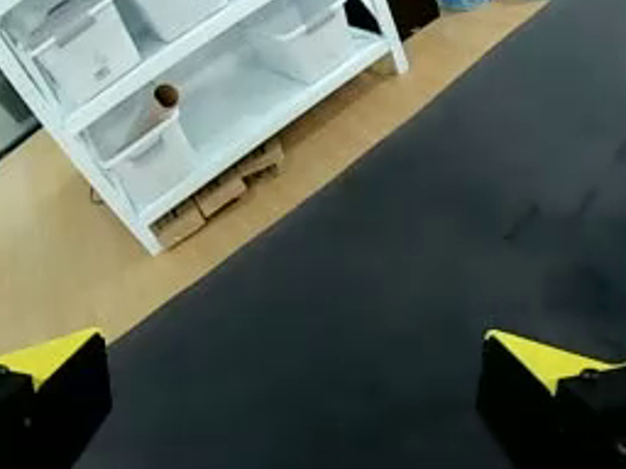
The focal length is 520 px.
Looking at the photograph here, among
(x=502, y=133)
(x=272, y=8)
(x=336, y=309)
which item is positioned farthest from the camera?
(x=272, y=8)

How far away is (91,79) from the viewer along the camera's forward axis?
1.284m

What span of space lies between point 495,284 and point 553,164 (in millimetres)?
131

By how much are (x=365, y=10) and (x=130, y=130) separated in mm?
955

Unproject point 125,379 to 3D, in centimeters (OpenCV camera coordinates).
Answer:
(-16.5, 13.6, 43.1)

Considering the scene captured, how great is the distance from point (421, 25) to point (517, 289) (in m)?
1.852

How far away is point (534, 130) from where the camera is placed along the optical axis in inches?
17.74

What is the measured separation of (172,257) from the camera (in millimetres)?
1648

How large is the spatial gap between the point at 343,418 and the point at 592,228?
0.775ft

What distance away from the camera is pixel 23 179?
2421 millimetres

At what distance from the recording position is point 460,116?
502 mm

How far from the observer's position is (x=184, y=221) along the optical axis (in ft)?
5.468

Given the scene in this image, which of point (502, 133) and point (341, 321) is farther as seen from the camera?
point (502, 133)

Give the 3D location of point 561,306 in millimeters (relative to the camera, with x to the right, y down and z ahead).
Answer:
(176, 57, 337)

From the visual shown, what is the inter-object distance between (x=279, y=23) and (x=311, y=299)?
144.2 cm

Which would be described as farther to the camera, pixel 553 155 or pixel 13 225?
pixel 13 225

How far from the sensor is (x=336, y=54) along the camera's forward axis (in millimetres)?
1685

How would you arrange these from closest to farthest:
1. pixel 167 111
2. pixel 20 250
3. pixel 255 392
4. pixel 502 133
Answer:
pixel 255 392, pixel 502 133, pixel 167 111, pixel 20 250

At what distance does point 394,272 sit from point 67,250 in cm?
178.6

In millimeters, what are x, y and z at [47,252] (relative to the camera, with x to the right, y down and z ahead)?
(-1076, 107, 1911)

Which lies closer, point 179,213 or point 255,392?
point 255,392

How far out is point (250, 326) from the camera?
430 mm

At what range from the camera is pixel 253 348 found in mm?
413
